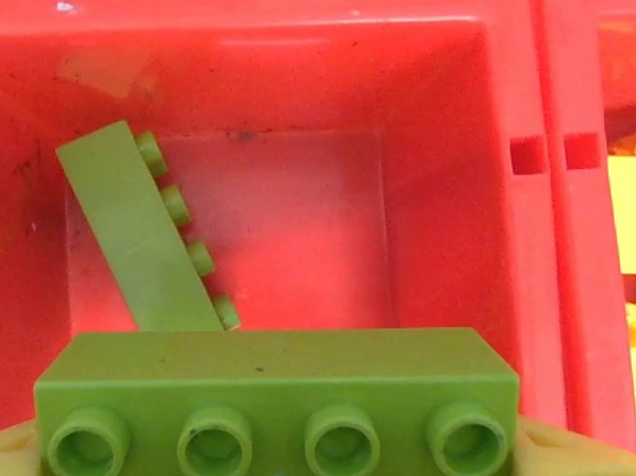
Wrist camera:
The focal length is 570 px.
[request] Find the real distance, not the image one, between the lime green eight-stud brick @ (277,456) and the thin green brick @ (138,232). (Unit: metres) Round it. Return JSON.
[reply] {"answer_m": 0.09}
[request] distance camera the thin green brick @ (138,232)
(Unit: metres) Round it. Return JSON.
[reply] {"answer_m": 0.14}
[request] I wonder if the spot at pixel (635,71) is further away from the camera than the spot at pixel (528,178). Return JSON.
[reply] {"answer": true}
[request] checking depth order, the spot at pixel (559,472) or the spot at pixel (177,34) nearer the camera? Return JSON.
[reply] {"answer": "spot at pixel (559,472)"}
[request] i need the depth for the lime green eight-stud brick @ (277,456)
(Unit: metres) Round it. Return JSON.
[reply] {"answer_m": 0.07}
[request] If I drew a straight line from the spot at pixel (635,71) to the spot at pixel (116,184), how long would it be, in metres? Round it. Return JSON.
[reply] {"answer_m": 0.13}
